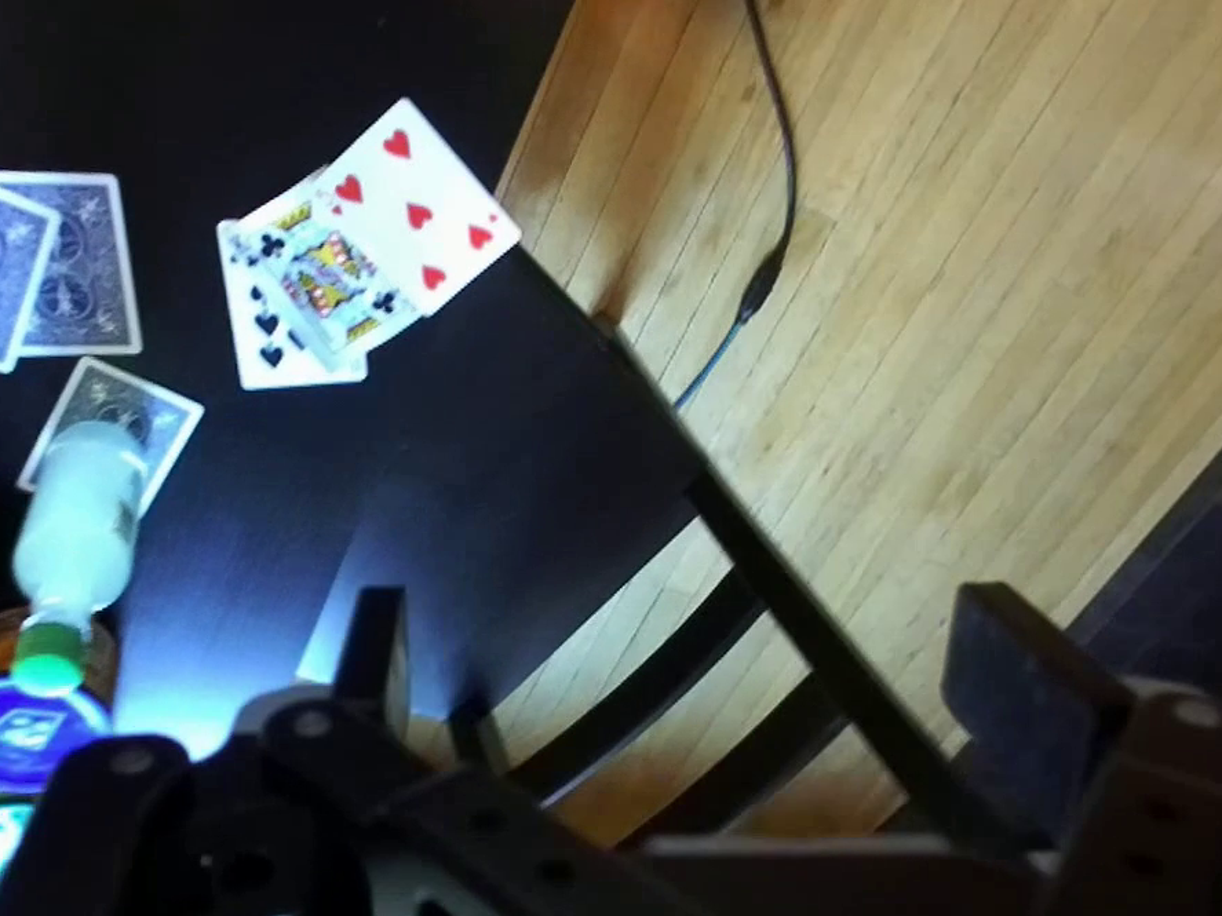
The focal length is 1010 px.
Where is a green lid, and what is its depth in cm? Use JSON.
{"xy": [50, 642], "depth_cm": 39.8}
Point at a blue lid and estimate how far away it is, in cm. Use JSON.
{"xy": [13, 732], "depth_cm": 53.7}
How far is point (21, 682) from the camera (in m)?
0.40
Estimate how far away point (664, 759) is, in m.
2.00
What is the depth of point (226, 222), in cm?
47.8
